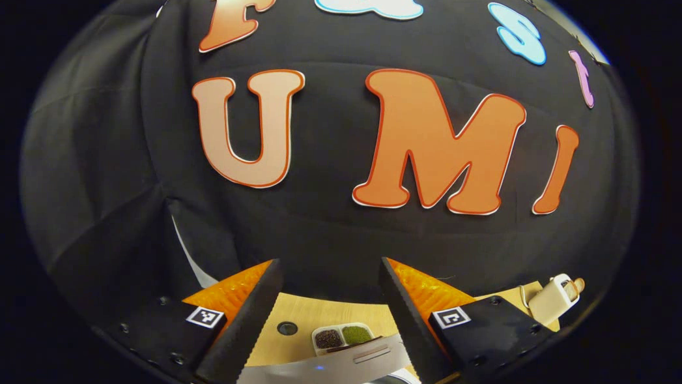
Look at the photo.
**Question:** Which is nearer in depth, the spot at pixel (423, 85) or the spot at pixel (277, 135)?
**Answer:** spot at pixel (423, 85)

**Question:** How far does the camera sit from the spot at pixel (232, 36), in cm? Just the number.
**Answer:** 27.1

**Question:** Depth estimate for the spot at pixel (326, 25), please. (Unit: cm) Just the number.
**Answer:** 24.8

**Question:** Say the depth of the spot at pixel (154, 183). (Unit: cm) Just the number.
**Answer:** 45.4

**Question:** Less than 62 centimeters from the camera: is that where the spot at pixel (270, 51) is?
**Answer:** yes

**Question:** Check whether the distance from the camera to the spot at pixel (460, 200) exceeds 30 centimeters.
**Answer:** yes

